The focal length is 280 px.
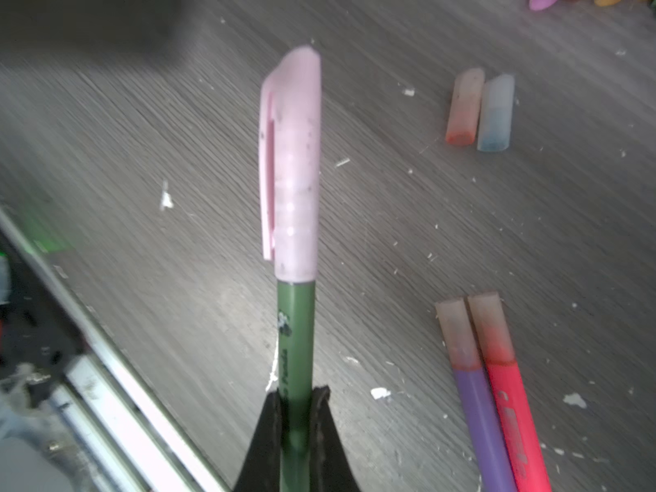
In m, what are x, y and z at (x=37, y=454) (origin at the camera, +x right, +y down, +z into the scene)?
(-0.214, 0.144, 0.176)

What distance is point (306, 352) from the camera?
0.079 meters

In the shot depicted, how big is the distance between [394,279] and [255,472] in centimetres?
13.7

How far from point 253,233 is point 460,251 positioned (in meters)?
0.133

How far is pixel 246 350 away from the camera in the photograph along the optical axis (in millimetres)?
183

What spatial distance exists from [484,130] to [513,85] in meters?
0.028

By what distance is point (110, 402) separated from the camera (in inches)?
7.28

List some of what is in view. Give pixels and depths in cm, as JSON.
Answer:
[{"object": "pale pink cap", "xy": [293, 170], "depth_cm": 7.1}, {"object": "green pen", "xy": [296, 332], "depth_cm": 7.7}]

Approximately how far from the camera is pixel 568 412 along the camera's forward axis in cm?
17.3

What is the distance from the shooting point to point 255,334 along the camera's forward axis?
0.183 m

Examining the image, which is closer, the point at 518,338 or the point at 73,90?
the point at 518,338

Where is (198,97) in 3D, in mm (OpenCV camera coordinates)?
(-95, -102, 193)

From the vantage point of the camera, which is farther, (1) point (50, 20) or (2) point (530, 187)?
(1) point (50, 20)

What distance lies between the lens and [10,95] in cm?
20.2

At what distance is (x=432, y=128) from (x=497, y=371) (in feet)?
0.452

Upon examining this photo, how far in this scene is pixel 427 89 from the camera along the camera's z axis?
0.184 metres

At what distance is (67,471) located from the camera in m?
0.179
